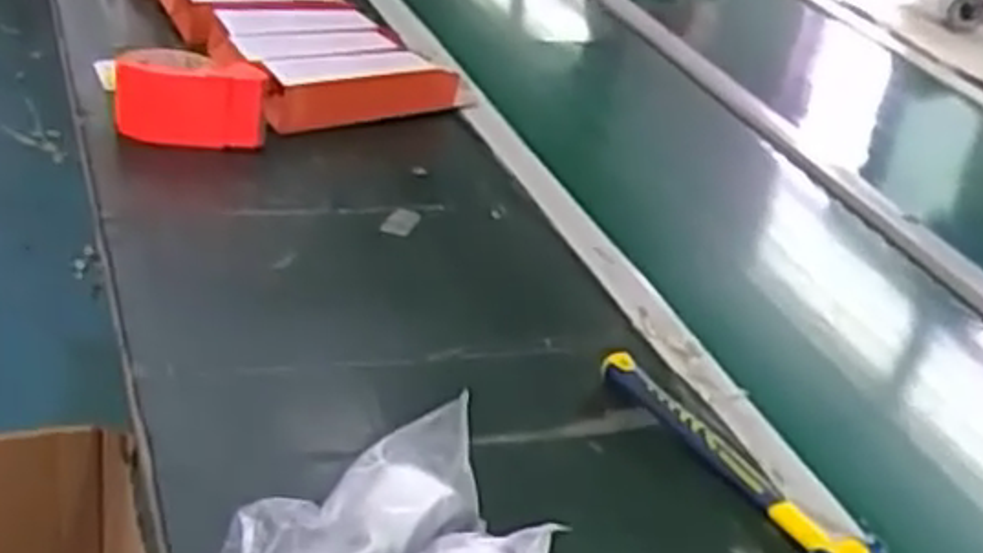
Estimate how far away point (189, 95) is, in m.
1.14
